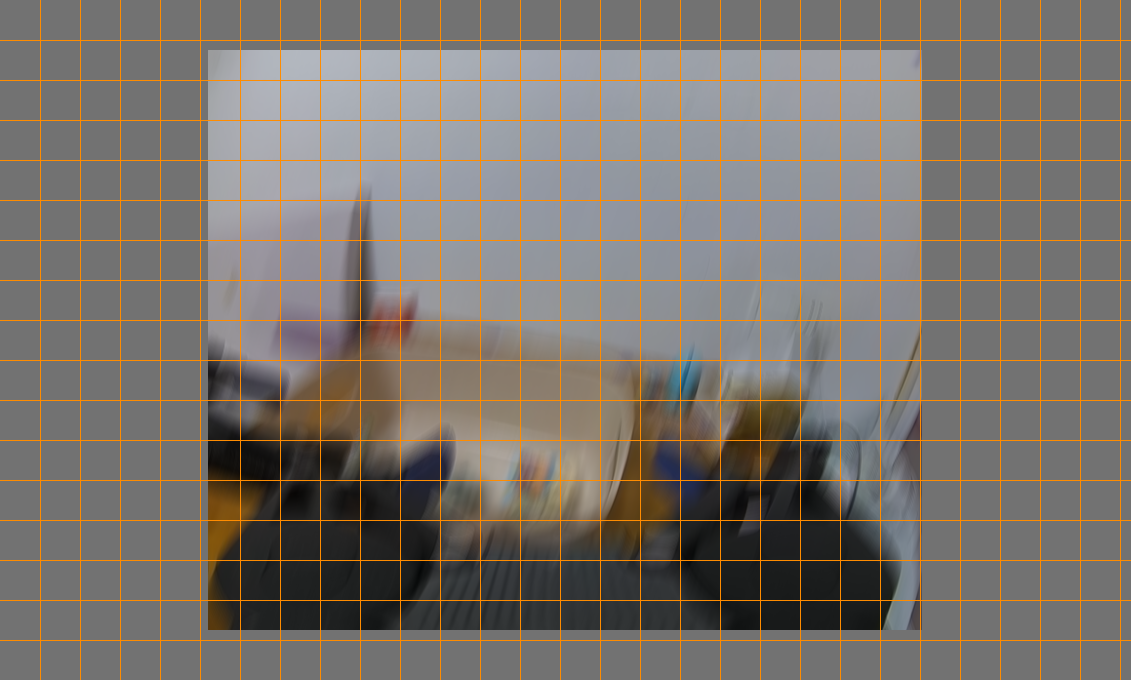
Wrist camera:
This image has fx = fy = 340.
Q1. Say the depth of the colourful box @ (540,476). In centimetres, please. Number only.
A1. 31.4

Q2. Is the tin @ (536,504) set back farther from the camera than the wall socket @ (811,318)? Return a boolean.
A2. false

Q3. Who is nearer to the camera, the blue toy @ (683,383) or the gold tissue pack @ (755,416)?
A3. gold tissue pack

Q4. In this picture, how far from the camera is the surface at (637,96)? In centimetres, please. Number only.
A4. 44.9

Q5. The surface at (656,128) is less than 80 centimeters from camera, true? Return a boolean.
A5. true

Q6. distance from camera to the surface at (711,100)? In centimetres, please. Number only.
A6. 41.7

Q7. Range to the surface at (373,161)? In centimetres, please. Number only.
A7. 61.1

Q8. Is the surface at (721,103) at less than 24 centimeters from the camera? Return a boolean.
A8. false

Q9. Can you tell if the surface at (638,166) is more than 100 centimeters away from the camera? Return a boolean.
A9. false

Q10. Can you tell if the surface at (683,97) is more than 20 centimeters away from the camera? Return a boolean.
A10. true

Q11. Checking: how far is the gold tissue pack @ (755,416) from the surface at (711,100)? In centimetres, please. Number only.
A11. 46.8

